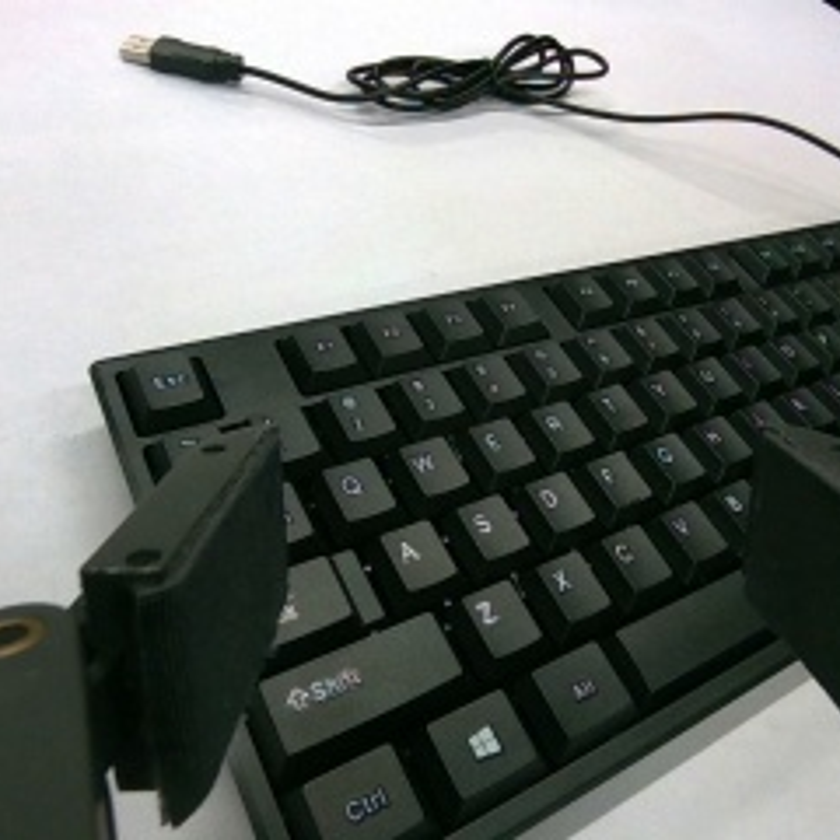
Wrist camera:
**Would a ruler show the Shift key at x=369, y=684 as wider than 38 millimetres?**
No.

